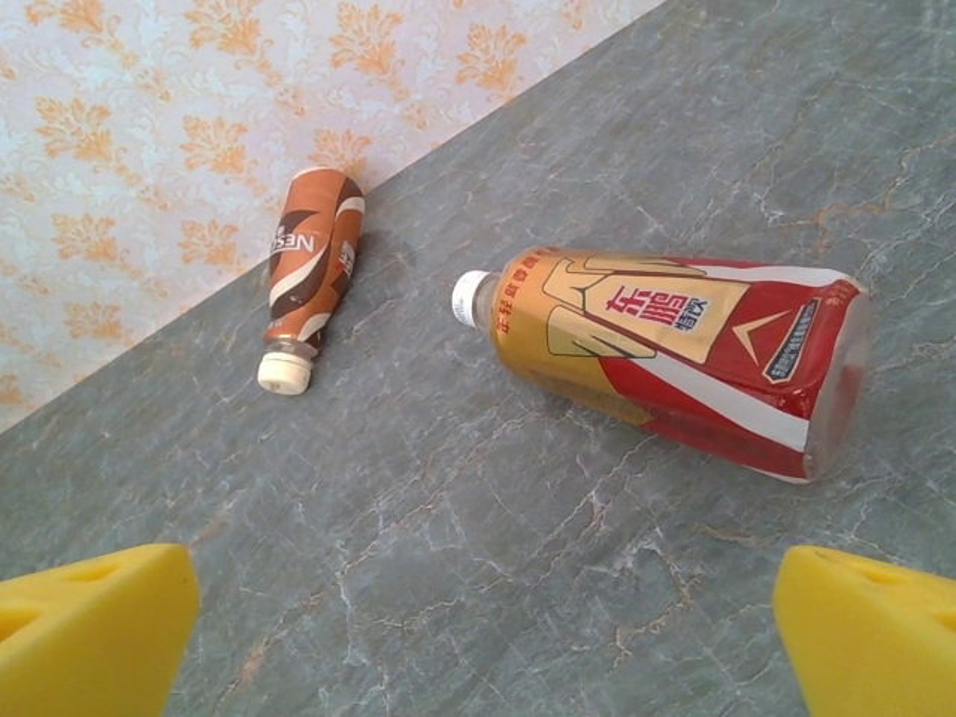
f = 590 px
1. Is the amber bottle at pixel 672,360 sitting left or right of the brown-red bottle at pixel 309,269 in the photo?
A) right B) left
A
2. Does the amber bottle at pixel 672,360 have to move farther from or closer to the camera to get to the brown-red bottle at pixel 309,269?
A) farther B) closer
A
